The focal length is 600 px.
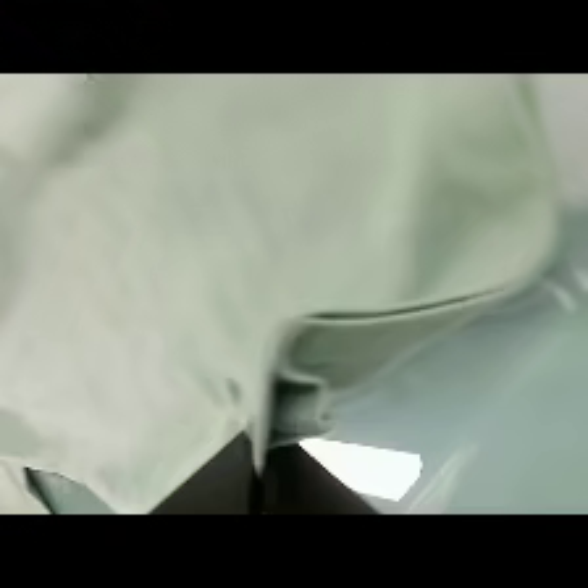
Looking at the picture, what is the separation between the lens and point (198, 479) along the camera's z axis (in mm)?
149

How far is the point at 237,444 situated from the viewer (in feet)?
0.573

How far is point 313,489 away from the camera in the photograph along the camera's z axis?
0.143 m

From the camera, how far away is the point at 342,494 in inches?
5.53

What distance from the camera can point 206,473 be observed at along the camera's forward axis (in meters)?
0.152

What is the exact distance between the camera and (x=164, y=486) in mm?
338
